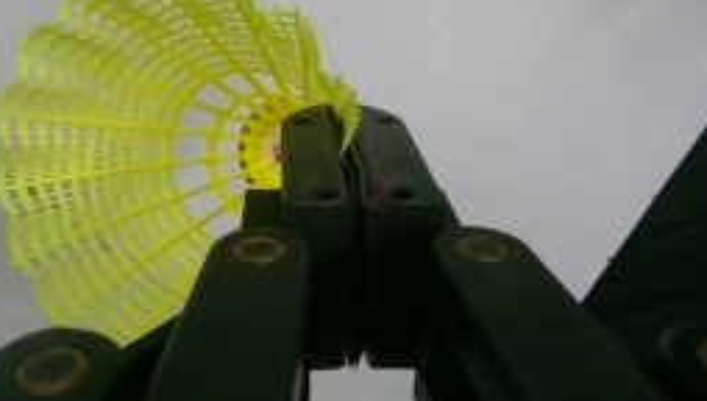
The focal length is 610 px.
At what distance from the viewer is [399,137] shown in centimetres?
11.0

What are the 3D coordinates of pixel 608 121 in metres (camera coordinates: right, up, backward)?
(0.115, 0.036, -0.283)

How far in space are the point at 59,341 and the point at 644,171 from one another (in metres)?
0.284

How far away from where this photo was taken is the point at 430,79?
25.5 centimetres

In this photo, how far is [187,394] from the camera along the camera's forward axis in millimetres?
56

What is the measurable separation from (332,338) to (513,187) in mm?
195

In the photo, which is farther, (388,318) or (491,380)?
(388,318)

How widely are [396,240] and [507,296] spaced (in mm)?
20

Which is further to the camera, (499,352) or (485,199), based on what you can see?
(485,199)

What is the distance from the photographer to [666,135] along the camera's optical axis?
0.294m

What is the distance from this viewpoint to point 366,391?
9.89 inches

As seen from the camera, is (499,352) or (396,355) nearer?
(499,352)

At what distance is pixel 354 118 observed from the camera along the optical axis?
12.2cm

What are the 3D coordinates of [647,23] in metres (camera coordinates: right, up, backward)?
(0.135, 0.082, -0.288)

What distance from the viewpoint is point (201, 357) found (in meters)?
0.060

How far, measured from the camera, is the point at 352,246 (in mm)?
90

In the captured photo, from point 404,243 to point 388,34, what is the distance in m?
0.177
